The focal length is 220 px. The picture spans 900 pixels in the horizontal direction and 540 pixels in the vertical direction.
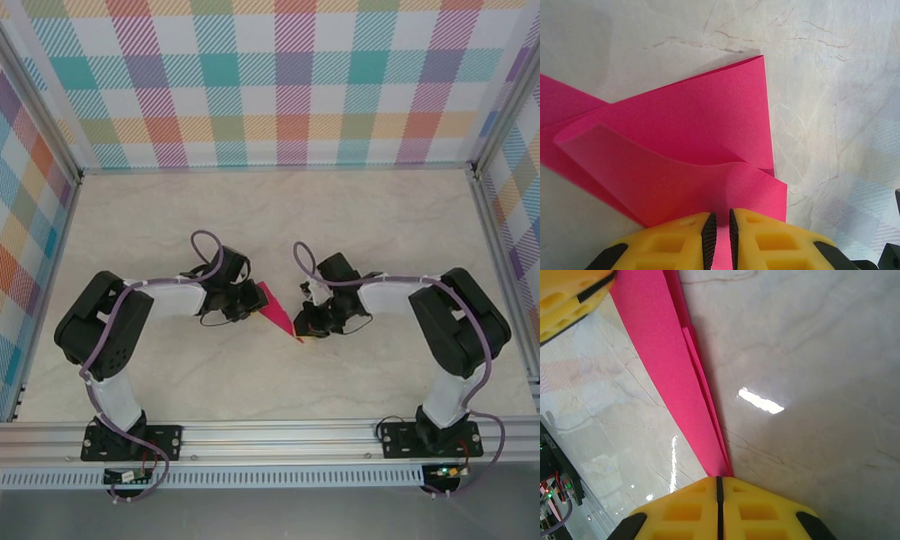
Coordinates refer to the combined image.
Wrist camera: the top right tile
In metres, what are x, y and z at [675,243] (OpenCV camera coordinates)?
(-0.013, 0.035, 0.070)

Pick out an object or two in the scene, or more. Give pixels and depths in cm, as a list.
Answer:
- magenta-pink paper dart (697, 129): 7.4 cm

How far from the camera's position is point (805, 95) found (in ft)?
0.347

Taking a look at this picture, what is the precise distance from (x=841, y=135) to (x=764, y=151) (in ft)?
0.240

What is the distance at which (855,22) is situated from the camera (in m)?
0.113

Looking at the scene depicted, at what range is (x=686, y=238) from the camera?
6.6 centimetres

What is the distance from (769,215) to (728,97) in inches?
2.74

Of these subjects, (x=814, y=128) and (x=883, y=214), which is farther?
(x=883, y=214)

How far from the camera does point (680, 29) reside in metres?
0.062

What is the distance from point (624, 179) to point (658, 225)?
21mm

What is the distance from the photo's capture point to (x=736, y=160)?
0.088m

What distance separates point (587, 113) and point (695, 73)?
0.106ft

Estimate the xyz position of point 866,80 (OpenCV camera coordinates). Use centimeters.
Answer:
(9.5, -3.5, 13.9)

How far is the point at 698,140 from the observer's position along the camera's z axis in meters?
0.075

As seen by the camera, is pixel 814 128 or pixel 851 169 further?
pixel 851 169

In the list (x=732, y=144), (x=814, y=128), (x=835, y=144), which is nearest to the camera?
(x=732, y=144)

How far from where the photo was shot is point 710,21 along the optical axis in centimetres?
6.7

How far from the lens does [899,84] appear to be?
0.174 m
